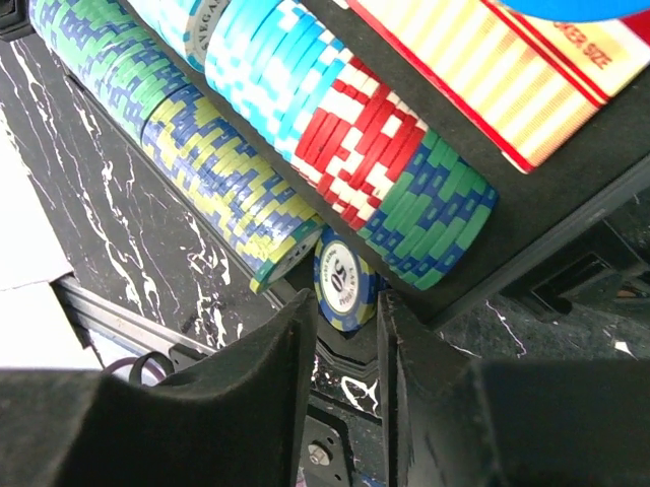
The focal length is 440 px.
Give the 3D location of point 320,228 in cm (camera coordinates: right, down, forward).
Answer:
(-0.1, -0.5, 15.8)

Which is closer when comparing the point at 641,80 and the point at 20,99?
the point at 641,80

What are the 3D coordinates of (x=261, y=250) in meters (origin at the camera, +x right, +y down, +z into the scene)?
(-0.021, 0.002, 0.153)

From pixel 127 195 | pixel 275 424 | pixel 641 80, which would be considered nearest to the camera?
pixel 641 80

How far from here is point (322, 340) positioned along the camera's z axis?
0.182 m

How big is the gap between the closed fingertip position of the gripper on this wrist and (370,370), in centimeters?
3.9

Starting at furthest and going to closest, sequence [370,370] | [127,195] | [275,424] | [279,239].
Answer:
[127,195] → [370,370] → [279,239] → [275,424]

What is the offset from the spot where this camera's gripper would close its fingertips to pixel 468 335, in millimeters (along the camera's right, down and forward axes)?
(60, 23, 49)

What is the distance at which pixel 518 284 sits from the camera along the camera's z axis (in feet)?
0.380

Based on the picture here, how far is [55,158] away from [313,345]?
1.104ft

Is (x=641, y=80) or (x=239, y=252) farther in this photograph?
(x=239, y=252)

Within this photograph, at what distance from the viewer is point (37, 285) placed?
0.526 metres

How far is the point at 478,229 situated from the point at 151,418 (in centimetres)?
8.3

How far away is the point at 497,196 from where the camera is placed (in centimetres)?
10.8

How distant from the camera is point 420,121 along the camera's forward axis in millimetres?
114

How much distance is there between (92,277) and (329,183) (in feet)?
1.389

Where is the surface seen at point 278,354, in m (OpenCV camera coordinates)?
(-0.010, 0.026, 0.103)

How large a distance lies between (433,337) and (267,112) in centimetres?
7.4

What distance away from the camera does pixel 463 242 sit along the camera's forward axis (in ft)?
0.347

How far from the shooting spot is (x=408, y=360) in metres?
0.085

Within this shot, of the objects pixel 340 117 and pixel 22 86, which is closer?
pixel 340 117

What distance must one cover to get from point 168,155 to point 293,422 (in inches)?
3.97

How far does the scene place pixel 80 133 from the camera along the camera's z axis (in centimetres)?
34.7

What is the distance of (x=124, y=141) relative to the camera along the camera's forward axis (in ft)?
1.023

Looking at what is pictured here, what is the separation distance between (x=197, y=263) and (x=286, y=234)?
0.627 ft

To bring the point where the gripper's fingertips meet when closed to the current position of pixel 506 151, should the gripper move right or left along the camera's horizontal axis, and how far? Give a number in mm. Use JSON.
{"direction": "right", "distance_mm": 33}

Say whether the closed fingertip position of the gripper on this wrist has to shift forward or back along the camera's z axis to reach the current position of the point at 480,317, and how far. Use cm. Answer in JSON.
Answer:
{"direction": "forward", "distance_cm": 4.1}
